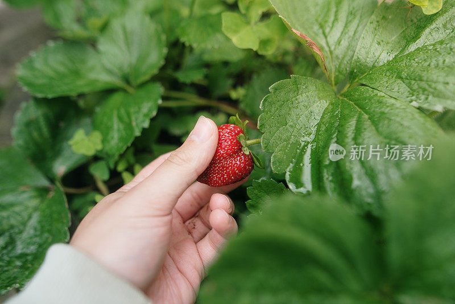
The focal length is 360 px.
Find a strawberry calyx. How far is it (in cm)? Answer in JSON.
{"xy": [245, 140], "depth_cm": 17.8}
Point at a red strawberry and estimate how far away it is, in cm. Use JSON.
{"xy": [228, 159], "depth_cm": 17.9}
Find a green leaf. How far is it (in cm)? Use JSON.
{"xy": [347, 127], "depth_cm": 15.9}
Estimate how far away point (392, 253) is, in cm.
11.0
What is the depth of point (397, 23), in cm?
17.7
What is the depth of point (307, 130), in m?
0.166
